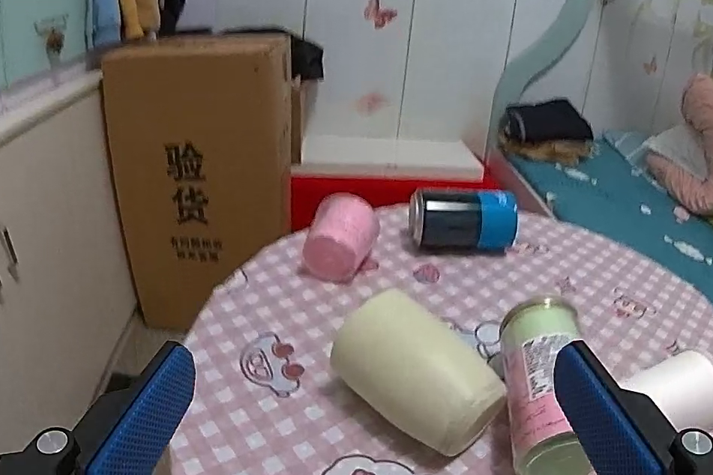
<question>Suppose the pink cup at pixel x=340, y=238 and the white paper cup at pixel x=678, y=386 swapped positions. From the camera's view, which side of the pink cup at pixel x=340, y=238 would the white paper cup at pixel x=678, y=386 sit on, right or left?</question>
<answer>left</answer>
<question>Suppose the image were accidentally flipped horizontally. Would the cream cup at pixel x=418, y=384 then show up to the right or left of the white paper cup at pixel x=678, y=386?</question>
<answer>right</answer>
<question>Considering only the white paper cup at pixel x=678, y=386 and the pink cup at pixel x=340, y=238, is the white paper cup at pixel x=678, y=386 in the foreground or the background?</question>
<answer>the foreground</answer>
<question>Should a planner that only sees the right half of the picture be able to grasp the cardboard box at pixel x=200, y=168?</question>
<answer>no</answer>
